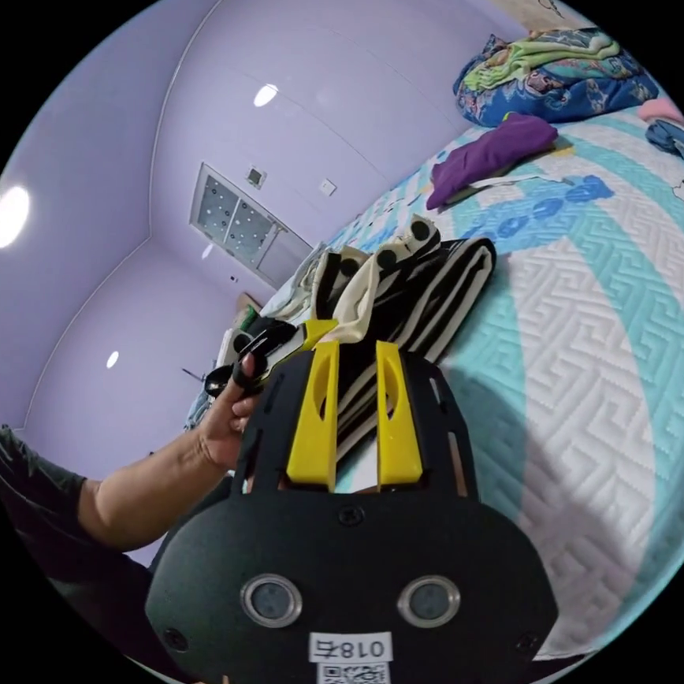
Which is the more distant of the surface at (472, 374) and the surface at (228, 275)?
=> the surface at (228, 275)
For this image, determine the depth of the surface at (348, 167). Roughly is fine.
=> 49 in
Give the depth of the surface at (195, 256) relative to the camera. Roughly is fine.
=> 103 in
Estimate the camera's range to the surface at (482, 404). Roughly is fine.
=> 5 in
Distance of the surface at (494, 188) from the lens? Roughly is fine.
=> 11 in
